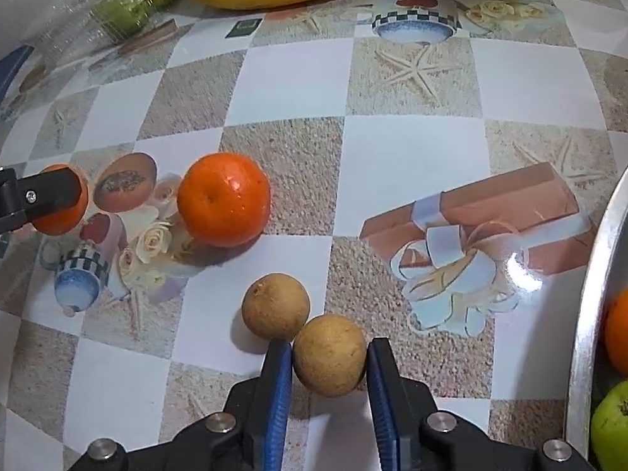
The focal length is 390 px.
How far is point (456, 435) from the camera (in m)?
0.07
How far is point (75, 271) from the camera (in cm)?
19.4
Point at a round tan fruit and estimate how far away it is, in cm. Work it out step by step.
Pixel: (275, 305)
Edges: (260, 337), (291, 276)
Size in the image = √((291 - 260)² + (337 - 276)²) = 68 px
True size ≈ 2.5 cm
Depth = focal length · true size / size in the image = 390 · 2.5 / 68 = 14.3 cm
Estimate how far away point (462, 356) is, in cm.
13.3
